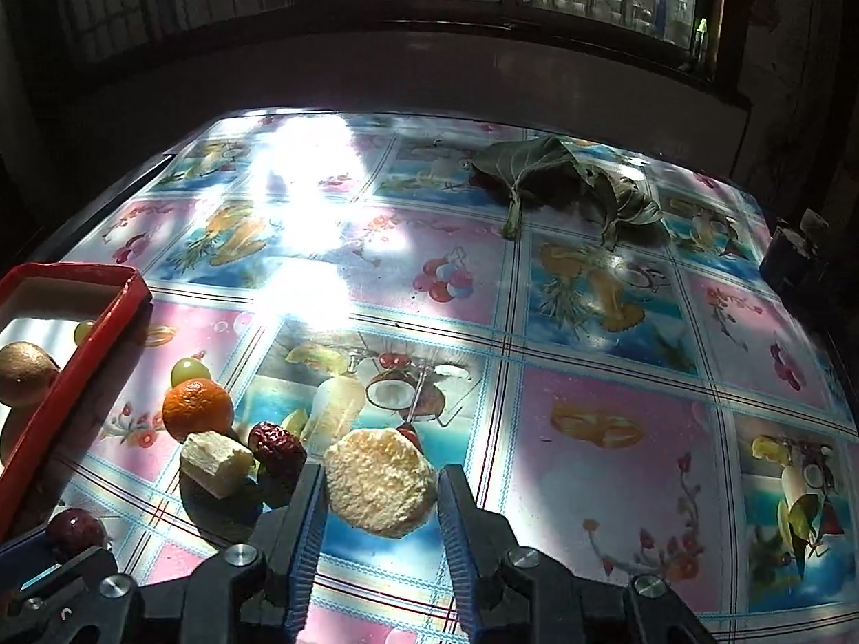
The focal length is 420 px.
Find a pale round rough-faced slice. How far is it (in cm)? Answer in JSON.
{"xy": [380, 481], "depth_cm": 11.5}
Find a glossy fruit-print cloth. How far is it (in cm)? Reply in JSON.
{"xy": [592, 469], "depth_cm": 18.7}
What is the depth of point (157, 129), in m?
1.265
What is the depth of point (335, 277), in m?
0.286
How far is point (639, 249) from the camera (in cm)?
30.6
